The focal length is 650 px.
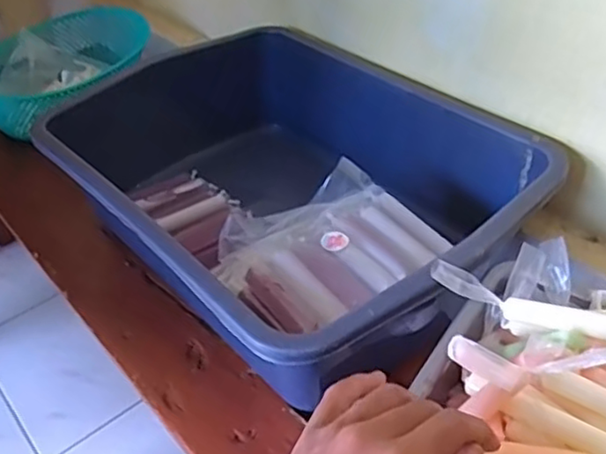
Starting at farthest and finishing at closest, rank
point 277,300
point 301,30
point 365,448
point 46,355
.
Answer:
point 46,355
point 301,30
point 277,300
point 365,448

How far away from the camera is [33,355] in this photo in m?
1.030

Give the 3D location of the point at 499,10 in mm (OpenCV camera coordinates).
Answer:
(196, -215, 645)

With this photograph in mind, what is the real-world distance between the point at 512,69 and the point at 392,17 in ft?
0.591

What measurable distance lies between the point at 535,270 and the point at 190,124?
51.5cm

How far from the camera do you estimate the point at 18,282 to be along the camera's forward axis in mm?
1148

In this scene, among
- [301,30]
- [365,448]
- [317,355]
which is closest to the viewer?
[365,448]

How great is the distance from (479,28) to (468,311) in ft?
1.077

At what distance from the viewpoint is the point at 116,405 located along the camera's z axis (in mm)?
952

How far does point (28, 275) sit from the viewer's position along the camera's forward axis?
1.155 meters

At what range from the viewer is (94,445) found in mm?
913

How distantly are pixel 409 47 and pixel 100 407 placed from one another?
0.663m

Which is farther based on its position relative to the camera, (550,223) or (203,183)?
(203,183)

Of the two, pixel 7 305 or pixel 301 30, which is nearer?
pixel 301 30

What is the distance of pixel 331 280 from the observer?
0.560 metres

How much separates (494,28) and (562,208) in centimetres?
19.8

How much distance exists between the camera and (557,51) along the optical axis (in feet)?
2.015

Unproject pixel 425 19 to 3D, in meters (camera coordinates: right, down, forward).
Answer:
(0.140, -0.236, 0.739)

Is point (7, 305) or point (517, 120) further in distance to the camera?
point (7, 305)

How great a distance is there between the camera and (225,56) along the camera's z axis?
33.62 inches

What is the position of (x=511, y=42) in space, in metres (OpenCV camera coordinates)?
(0.209, -0.185, 0.651)

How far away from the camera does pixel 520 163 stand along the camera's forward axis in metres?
0.651

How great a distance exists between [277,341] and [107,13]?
889 mm
